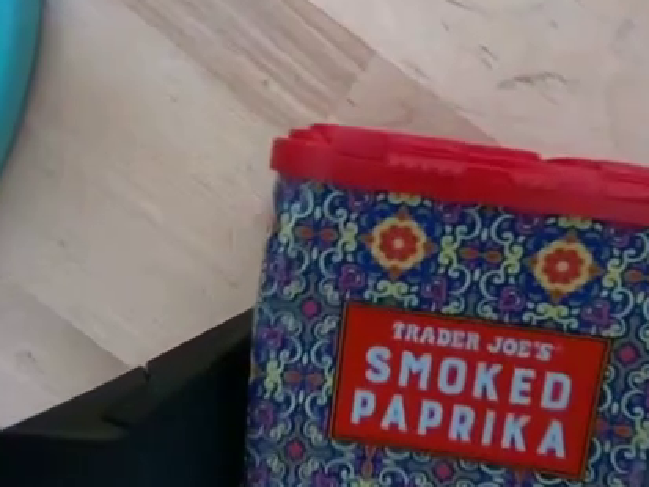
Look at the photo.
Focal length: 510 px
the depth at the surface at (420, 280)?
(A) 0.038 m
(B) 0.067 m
(B)
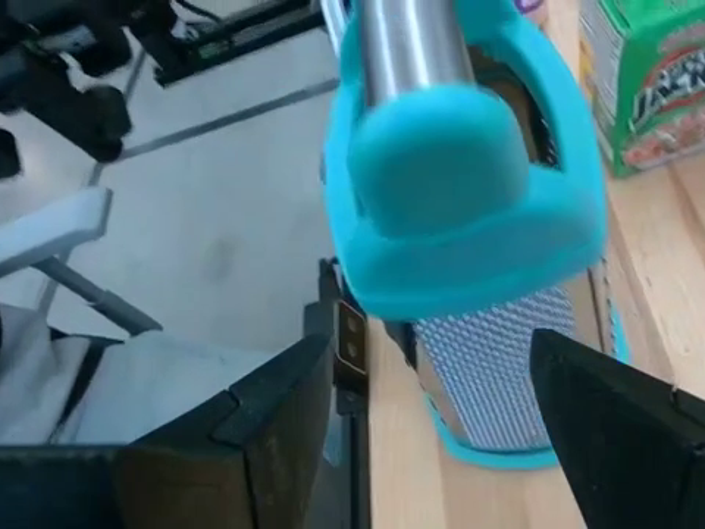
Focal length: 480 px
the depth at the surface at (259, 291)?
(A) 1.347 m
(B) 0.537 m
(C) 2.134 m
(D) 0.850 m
(A)
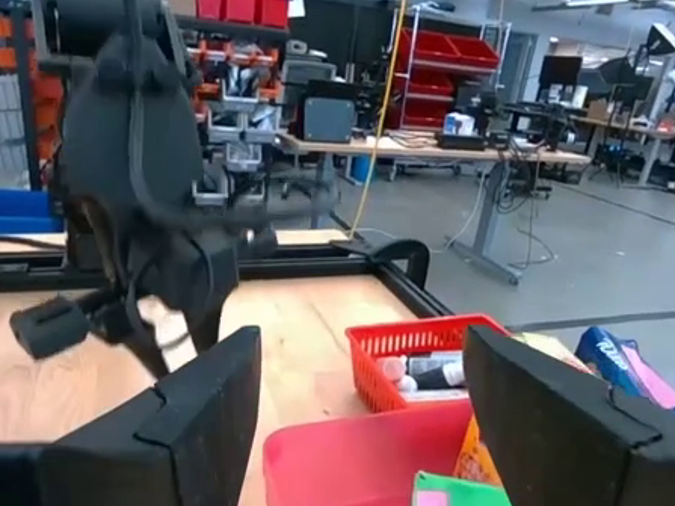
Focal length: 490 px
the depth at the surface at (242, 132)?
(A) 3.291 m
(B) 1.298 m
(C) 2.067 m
(C)
